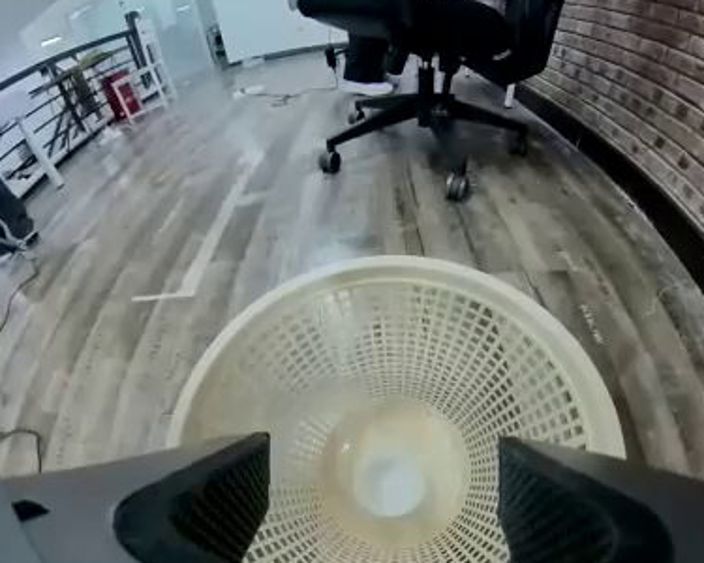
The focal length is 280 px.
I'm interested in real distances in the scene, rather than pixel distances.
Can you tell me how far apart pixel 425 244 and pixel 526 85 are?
1.293 meters

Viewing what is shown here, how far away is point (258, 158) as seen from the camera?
3.269 feet

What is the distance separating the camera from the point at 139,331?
54.4 centimetres

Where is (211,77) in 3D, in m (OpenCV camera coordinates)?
(-1.807, -2.589, 3.032)

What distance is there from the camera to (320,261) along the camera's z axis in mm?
599

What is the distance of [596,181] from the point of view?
706 millimetres

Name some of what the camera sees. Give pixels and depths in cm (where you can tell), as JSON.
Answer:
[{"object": "cup", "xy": [389, 483]}, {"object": "bin", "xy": [513, 370], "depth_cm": 18.9}, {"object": "black office chair", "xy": [428, 10]}]

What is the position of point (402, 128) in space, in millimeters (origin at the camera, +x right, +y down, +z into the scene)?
(189, -598, 1024)

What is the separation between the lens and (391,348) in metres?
0.243

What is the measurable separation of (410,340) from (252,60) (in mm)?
4273

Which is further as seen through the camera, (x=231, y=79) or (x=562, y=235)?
(x=231, y=79)

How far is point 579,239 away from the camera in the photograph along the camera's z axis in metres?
0.551

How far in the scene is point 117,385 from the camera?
0.462 m

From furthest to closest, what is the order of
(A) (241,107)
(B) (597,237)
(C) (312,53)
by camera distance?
(C) (312,53) > (A) (241,107) > (B) (597,237)

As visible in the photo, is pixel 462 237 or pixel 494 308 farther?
pixel 462 237

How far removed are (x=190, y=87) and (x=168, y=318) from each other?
3.634 metres

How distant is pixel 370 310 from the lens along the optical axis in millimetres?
236

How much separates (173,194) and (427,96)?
910 millimetres
